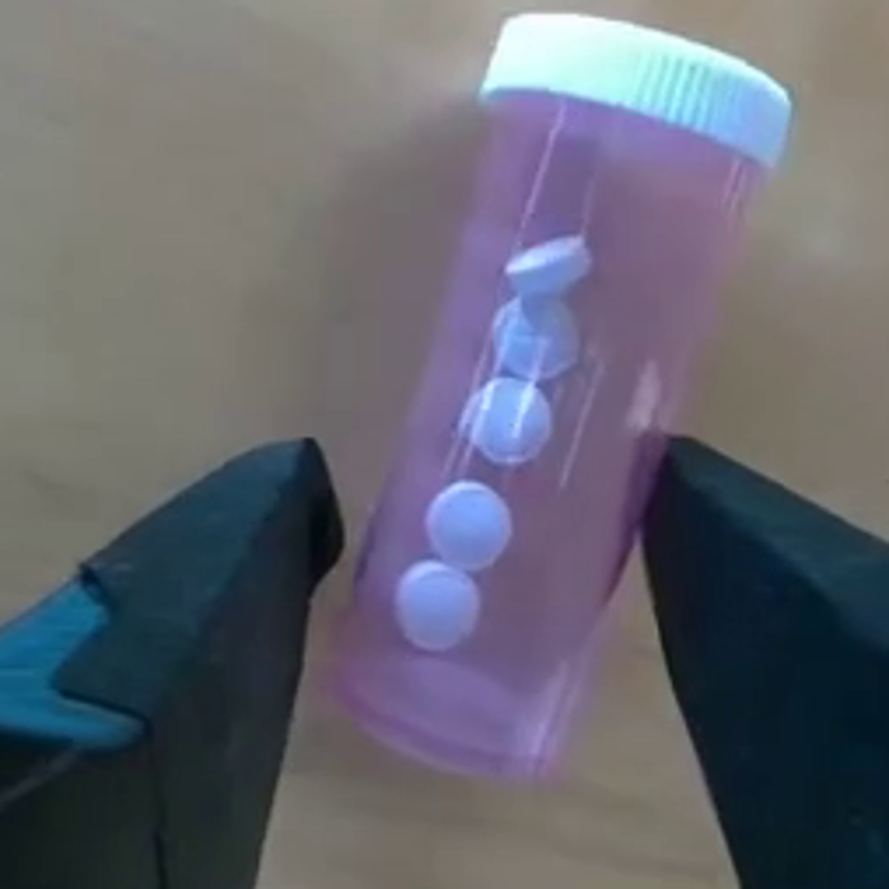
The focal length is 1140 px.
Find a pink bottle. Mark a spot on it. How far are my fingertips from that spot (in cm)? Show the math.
Where the fingertips would meet: pixel (494, 491), depth ≈ 11.0 cm
Pink bottle: pixel (565, 411), depth ≈ 9.0 cm
Forward = object depth - fingertip depth = 9.0 - 11.0 = -2.0 cm
Right of the fingertips ≈ 0.4 cm
Down from the fingertips ≈ -1.0 cm
Distance = √(forward² + right² + down²) = √((-2.0)² + 0.4² + (-1.0)²) = 2.3 cm
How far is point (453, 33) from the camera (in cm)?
10.6
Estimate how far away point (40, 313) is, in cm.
9.8
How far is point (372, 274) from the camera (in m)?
0.106
